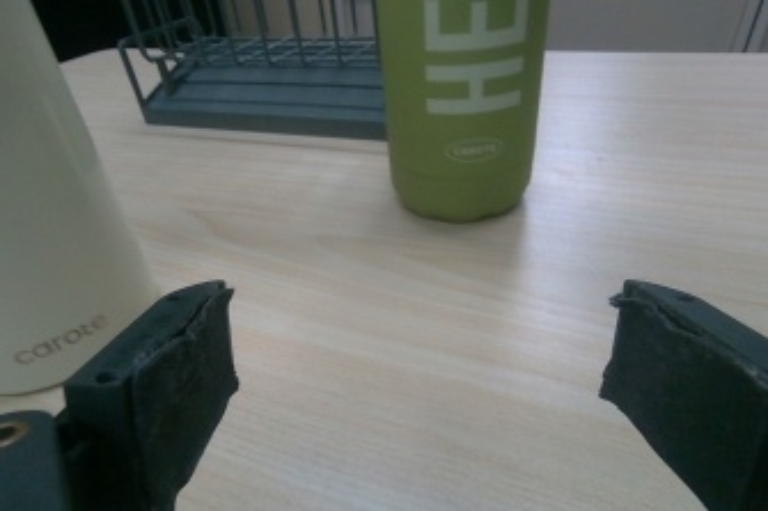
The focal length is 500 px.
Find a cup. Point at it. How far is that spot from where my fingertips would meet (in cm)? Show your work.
Where the fingertips would meet: pixel (414, 302), depth ≈ 11.2 cm
Cup: pixel (461, 44), depth ≈ 18.9 cm
Ahead = object depth - fingertip depth = 18.9 - 11.2 = 7.7 cm
Right of the fingertips ≈ 2.4 cm
Down from the fingertips ≈ -9.4 cm
Distance = √(ahead² + right² + down²) = √(7.7² + 2.4² + (-9.4)²) = 12.4 cm
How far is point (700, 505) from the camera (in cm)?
12.7
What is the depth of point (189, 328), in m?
0.08
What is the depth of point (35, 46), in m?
0.15
